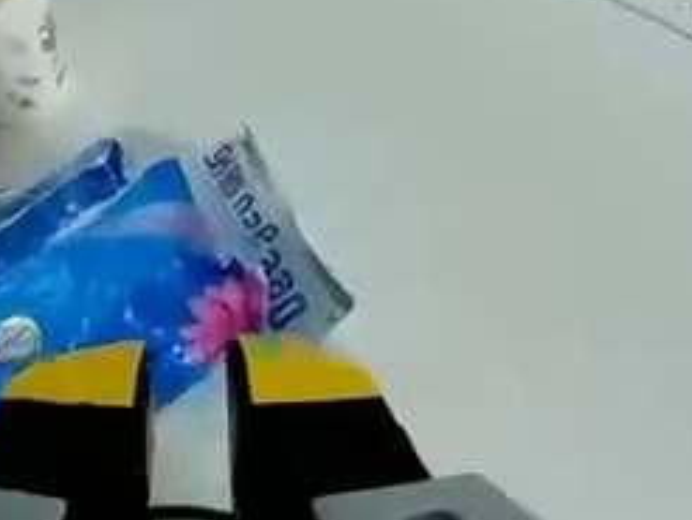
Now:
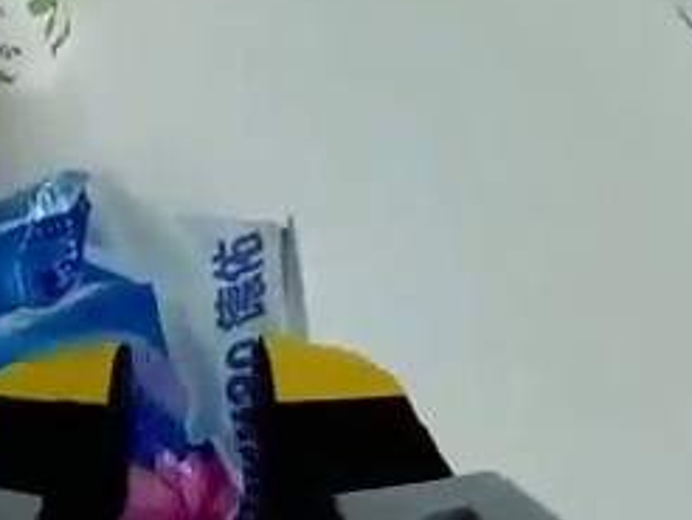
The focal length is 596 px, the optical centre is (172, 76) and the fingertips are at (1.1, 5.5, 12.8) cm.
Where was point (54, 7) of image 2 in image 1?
[55, 50]
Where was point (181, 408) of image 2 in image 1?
[212, 246]
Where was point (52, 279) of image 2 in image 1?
[105, 192]
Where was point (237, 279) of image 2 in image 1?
[224, 171]
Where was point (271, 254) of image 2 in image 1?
[241, 156]
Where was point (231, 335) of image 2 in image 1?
[232, 196]
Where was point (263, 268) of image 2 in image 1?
[240, 154]
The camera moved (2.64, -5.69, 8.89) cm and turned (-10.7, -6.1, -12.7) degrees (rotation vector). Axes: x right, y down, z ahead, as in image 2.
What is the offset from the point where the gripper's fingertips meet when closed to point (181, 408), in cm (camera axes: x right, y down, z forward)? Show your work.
In image 1: (212, 246)
Lens distortion: too large to triangulate
Estimated depth ≈ 13.3 cm
Right of the camera ≈ 0.2 cm
Down from the camera ≈ 8.4 cm
From the fingertips = (right, down, depth) − fingertips = (0.2, 8.4, 13.3) − (1.1, 5.5, 12.8) = (-0.9, 2.9, 0.5) cm
Would the fingertips close on that exact spot? no
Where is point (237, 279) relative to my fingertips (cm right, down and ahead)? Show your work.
In image 1: (224, 171)
Lens distortion: small
With the camera's turn undone = (224, 171) rotated by (10.7, 6.1, 12.7) degrees = (277, 76)
Shift in y = 76 − 279 = -203 px
Pixels from centre = 76 − 76 = 0 px
Depth = (focal length × move down − pixels from centre × move ahead) ÷ shift = (596 × (-5.69) − 0 × 8.89) ÷ (-203) = (-3391.24 − 0) ÷ (-203) = -3391.24 ÷ (-203) = 16.7 cm
Right of the camera ≈ 1.9 cm
Down from the camera ≈ 6.0 cm
From the fingertips = (right, down, depth) − fingertips = (1.9, 6.0, 16.7) − (1.1, 5.5, 12.8) = (0.8, 0.5, 3.9) cm
Would the fingertips close on that exact spot? no
